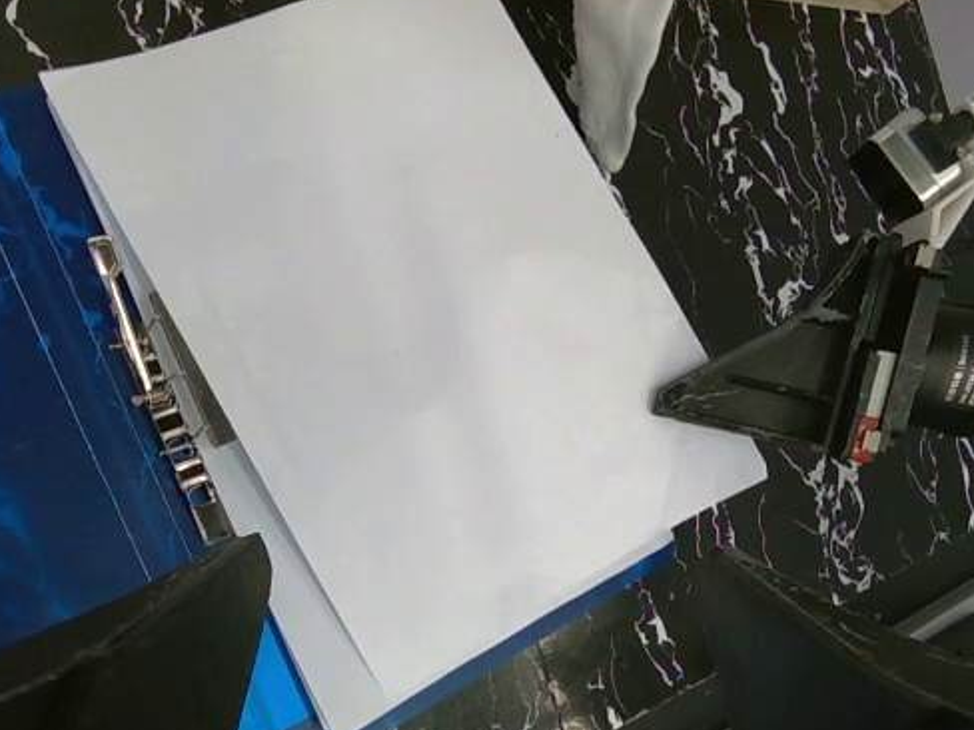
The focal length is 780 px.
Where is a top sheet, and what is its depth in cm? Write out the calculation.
Position in the image: (426, 316)
Edges: (258, 18), (581, 592)
Size in pixels = √((581 - 258)² + (592 - 18)²) = 659 px
Actual size ≈ 32.2 cm
Distance = focal length · actual size / size in pixels = 780 · 32.2 / 659 = 38.1 cm
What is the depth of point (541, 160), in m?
0.410
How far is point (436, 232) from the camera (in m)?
0.390
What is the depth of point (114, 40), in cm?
34.0
